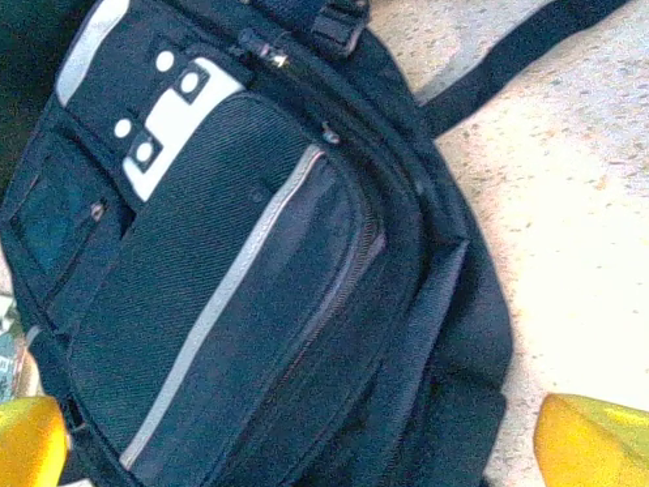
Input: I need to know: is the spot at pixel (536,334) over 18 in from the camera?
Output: Nope.
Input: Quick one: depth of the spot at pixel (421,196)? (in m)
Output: 0.251 m.
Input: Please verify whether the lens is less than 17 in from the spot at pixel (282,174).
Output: Yep.
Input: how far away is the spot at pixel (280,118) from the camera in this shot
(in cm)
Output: 28.6 cm.
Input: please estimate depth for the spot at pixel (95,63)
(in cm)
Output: 39.8 cm.
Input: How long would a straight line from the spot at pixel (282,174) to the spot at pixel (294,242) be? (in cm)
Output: 3.9 cm.
